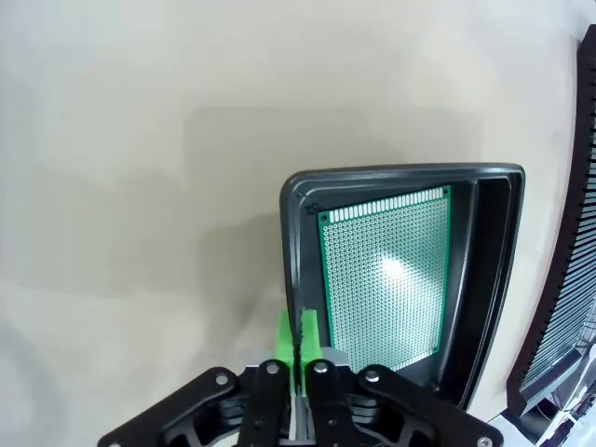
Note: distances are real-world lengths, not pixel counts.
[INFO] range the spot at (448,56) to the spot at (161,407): 22.5 cm.
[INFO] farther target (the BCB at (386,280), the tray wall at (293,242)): The BCB.
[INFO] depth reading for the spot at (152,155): 13.9 cm.
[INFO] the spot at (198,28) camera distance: 12.7 cm.
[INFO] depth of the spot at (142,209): 14.5 cm.
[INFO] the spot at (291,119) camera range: 15.6 cm.
